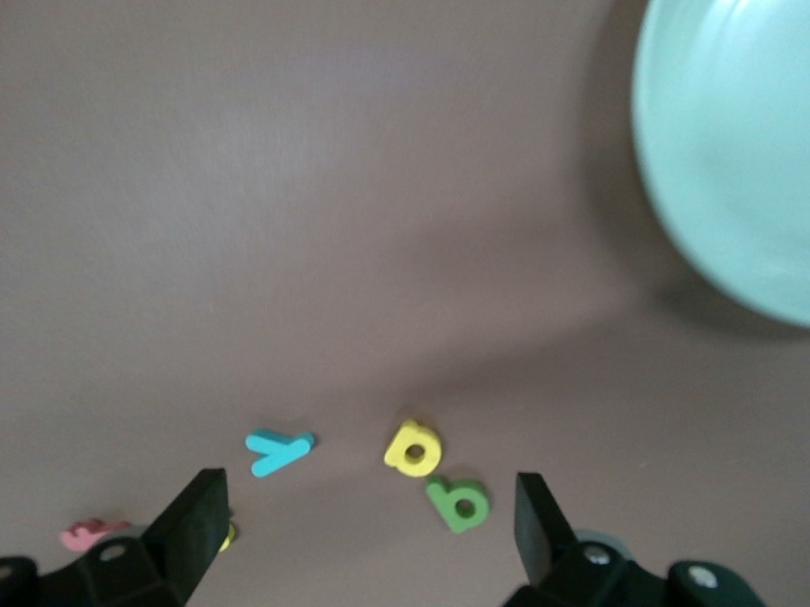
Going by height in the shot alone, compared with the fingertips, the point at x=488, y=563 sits lower.
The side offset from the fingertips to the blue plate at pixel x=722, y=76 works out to 5.4 inches right.
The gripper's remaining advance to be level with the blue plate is 1.9 inches.
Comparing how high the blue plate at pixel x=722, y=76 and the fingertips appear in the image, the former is higher.
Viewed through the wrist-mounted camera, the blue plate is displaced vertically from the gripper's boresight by 5.8 inches up.
